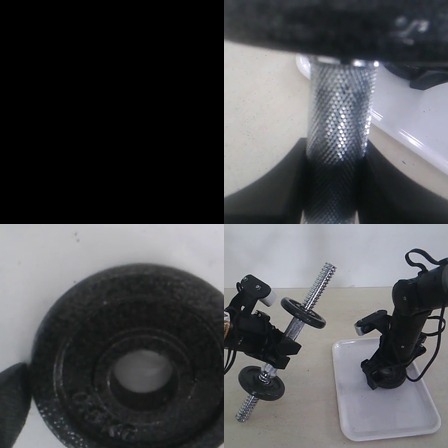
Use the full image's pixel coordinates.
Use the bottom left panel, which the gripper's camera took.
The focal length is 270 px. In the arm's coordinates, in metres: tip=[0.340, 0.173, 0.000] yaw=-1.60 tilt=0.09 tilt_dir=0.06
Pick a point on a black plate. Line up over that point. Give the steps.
Black plate: pixel (142, 316)
Where the gripper would land: (145, 382)
Gap right in the image ≈ -0.002 m
Gap up in the image ≈ 0.033 m
Image right, in the arm's axes = (cos(yaw), sin(yaw)) = (cos(-1.60), sin(-1.60)) = (-0.029, -1.000)
Image up, in the arm's axes = (-sin(yaw), cos(yaw)) = (1.000, -0.029)
Move = gap right × image right + gap up × image up = -0.002 × (-0.029, -1.000) + 0.033 × (1.000, -0.029) = (0.033, 0.001) m
Goal = tip + move = (0.340, 0.173) + (0.033, 0.001) = (0.373, 0.174) m
Length of the move = √(0.033² + 0.001²) = 0.033 m
Lined up before moving (within 0.02 m)? 0.033 ≥ 0.02, so no
